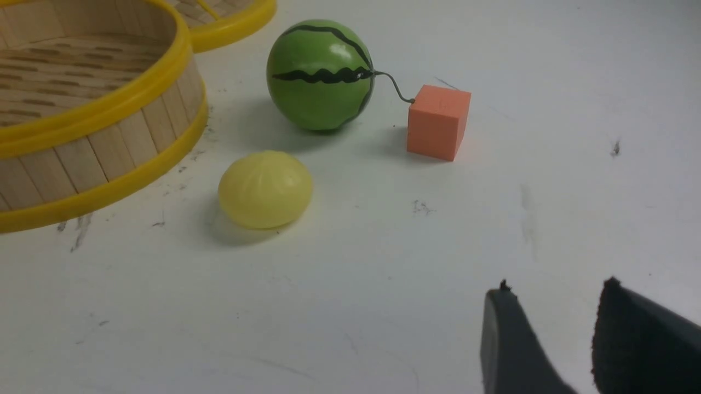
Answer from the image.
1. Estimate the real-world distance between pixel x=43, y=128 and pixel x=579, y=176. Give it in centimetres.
Straight line: 33.4 cm.
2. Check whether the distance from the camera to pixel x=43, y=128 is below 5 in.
No
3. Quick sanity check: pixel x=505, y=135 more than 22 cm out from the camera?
Yes
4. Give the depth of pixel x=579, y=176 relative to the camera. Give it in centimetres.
It's roughly 33.9 cm from the lens.
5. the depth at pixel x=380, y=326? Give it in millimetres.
Pixel x=380, y=326 sits about 257 mm away.
